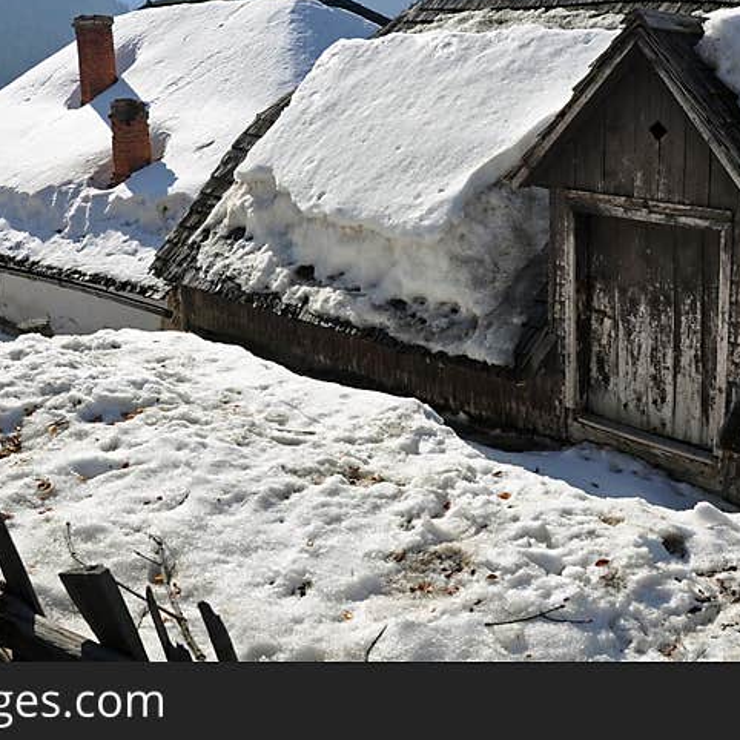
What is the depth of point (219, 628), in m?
3.461
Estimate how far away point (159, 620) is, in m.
3.447
